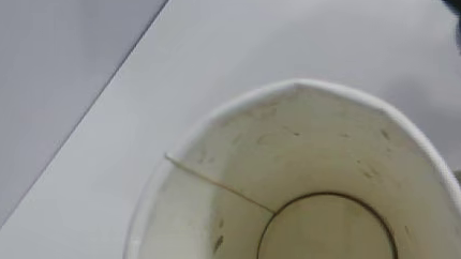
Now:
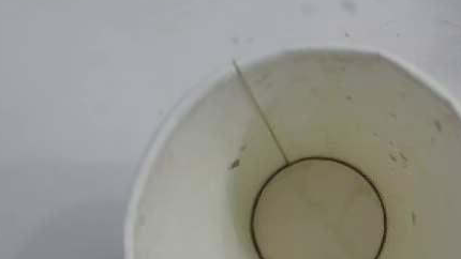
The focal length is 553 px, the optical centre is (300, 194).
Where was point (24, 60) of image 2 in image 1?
out of view
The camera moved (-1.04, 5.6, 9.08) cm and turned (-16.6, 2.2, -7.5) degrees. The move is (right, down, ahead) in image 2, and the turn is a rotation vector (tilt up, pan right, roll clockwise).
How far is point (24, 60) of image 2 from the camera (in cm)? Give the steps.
In image 1: out of view, so can't triangulate
Depth by eye ≈ 28.2 cm
